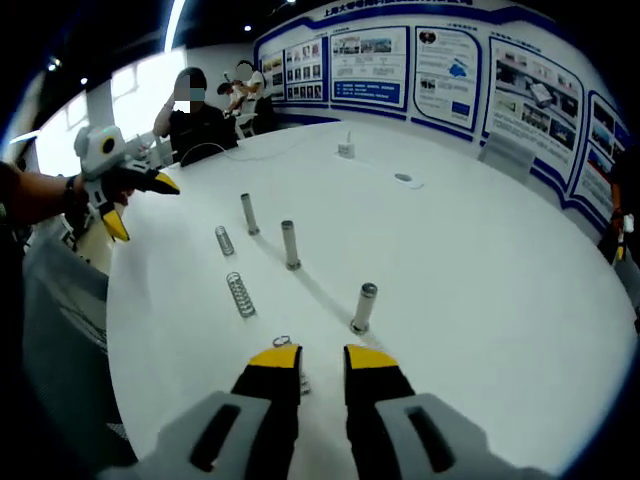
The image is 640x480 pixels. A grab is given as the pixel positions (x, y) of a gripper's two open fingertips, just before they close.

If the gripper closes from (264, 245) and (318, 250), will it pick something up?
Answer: Yes

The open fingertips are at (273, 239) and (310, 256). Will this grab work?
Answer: Yes

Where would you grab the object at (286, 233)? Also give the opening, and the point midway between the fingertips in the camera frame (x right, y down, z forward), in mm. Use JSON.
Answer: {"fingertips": [[266, 246], [316, 248]], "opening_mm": 53, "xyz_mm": [-34, 1, 216]}

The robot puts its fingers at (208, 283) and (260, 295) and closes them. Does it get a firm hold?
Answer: No

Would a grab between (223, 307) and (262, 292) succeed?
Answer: Yes

